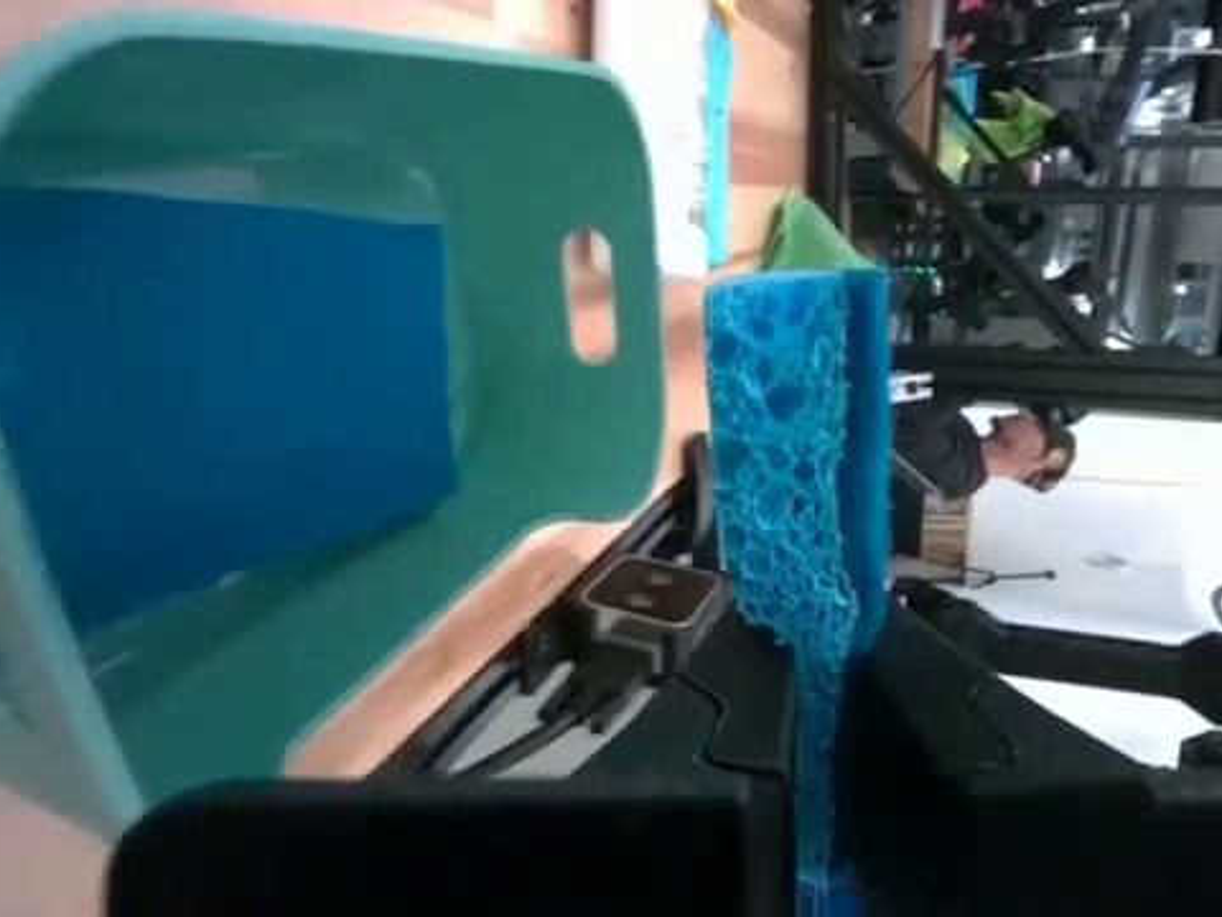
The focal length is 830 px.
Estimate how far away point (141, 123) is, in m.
0.121
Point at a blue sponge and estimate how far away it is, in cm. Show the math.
Location: (798, 347)
Edge pixels: (731, 579), (884, 576)
Size in the image = √((884 − 731)² + (579 − 576)²) = 153 px
Physical size ≈ 1.5 cm
Depth = focal length × physical size / size in the image = 830 × 1.5 / 153 = 8.1 cm
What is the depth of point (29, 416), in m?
0.111
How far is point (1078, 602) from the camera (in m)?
4.846
